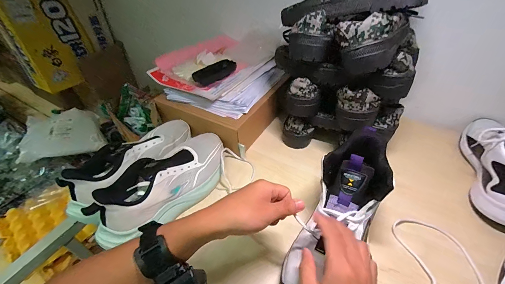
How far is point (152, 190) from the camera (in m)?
0.40
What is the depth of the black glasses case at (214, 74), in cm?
59.4
